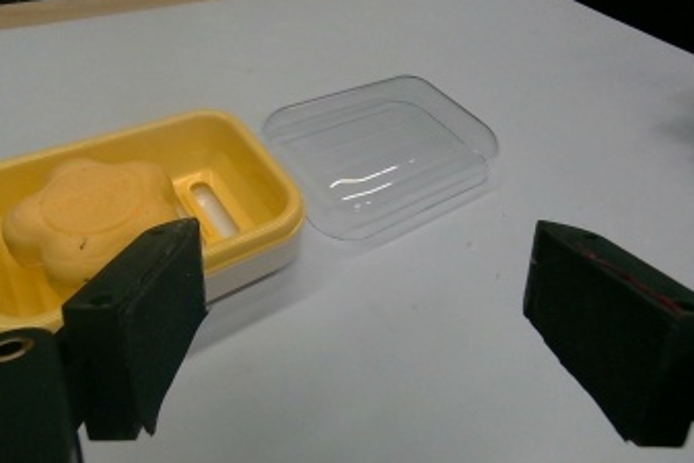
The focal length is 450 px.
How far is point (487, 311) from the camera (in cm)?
21.2
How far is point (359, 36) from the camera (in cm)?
38.9
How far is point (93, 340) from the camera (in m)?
0.06
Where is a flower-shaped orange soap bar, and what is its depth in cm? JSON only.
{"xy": [85, 215], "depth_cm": 16.5}
